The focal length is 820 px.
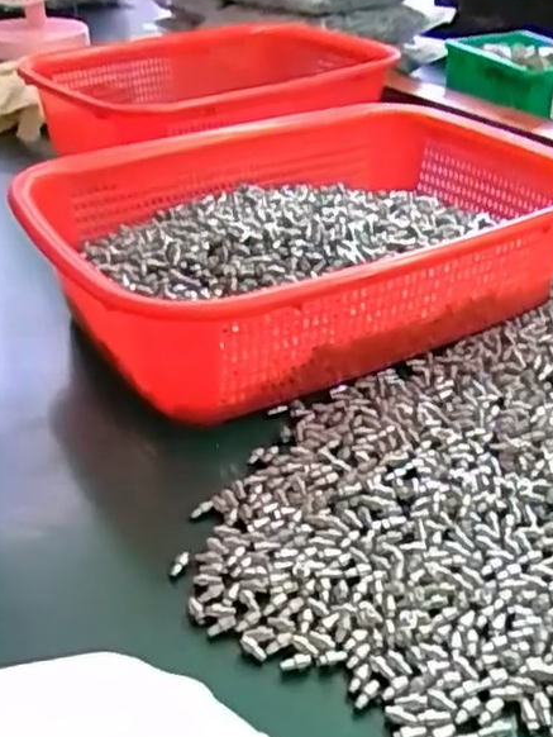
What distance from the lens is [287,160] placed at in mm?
534

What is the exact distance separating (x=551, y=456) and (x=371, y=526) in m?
0.083

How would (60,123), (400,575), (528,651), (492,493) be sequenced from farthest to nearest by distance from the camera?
(60,123) > (492,493) > (400,575) > (528,651)

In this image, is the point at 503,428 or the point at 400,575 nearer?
the point at 400,575

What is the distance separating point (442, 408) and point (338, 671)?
5.77 inches

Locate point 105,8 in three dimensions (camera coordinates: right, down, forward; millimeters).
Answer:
(-259, -547, 1246)

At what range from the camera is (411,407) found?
0.374 meters

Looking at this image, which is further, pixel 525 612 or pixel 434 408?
pixel 434 408

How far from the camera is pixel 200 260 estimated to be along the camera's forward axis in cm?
42.2

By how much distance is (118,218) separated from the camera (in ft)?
1.591

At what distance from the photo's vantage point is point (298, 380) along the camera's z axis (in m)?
0.377

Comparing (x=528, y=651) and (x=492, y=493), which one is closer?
(x=528, y=651)

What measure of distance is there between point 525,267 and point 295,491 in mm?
184

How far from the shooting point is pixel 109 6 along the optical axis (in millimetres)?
1230

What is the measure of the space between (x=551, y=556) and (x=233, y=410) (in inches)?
5.78

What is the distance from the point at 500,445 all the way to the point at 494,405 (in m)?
0.029

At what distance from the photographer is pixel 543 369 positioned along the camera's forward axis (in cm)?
39.2

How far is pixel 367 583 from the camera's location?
0.288 metres

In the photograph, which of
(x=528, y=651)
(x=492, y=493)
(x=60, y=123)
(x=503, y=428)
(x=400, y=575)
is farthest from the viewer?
(x=60, y=123)

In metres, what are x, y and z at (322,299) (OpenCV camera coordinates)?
(0.019, -0.029, 0.349)

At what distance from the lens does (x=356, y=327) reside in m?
0.374

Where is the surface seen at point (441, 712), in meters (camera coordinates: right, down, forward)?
(0.049, 0.103, 0.247)

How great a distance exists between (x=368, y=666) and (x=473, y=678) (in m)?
0.033
